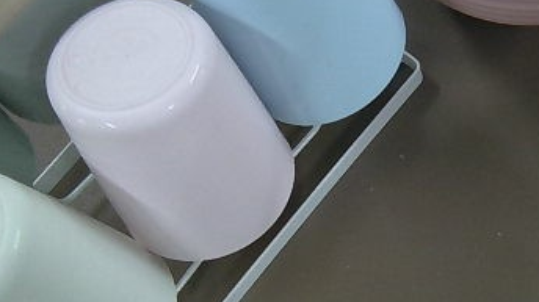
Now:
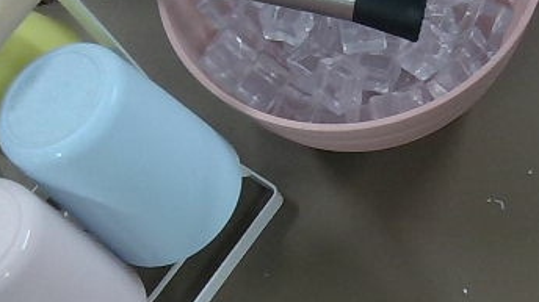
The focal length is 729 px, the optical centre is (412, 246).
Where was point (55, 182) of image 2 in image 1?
[224, 6]
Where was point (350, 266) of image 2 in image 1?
[492, 156]
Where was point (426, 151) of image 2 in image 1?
out of view
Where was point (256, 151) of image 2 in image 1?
hidden
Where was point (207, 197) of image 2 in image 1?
[374, 50]
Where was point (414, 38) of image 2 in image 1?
out of view
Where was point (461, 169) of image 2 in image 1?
out of view
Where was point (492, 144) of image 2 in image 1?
out of view
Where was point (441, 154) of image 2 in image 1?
out of view
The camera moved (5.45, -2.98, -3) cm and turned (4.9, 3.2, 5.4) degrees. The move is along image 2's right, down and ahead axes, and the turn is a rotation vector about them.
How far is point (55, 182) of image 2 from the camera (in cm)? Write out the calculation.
In image 1: (224, 6)
Lens distortion: small
Corrected for the turn = (224, 6) rotated by (-4.9, -3.2, -5.4) degrees = (166, 90)
Disparity in x = 166 - 55 = 111 px
Pixels from centre = 166 - 412 = -246 px
Depth = (focal length * move right - pixels from centre * move ahead) / disparity = (729 * 5.45 - (-246) * (-3)) / 111 = (3973.05 - 738) / 111 = 3235.05 / 111 = 29.1 cm
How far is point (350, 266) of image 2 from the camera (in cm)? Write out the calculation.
In image 1: (492, 156)
Lens distortion: small
Corrected for the turn = (492, 156) rotated by (-4.9, -3.2, -5.4) degrees = (445, 214)
Disparity in x = 445 - 350 = 95 px
Pixels from centre = 445 - 412 = 33 px
Depth = (focal length * move right - pixels from centre * move ahead) / disparity = (729 * 5.45 - 33 * (-3)) / 95 = (3973.05 - (-99)) / 95 = 4072.05 / 95 = 42.9 cm
